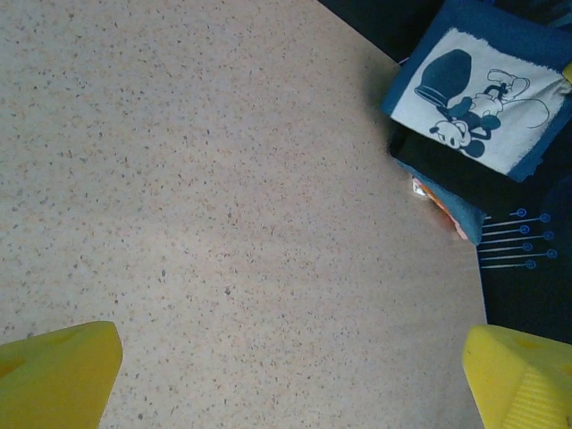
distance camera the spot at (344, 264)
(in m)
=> Its depth is about 0.442 m.
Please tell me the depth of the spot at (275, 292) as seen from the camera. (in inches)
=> It's about 14.1 in away.
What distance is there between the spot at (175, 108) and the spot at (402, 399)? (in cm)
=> Looks like 46.5 cm.
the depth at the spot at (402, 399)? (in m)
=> Estimated at 0.474 m.
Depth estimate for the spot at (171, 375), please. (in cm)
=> 27.2 cm, roughly.
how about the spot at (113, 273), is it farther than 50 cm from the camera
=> no
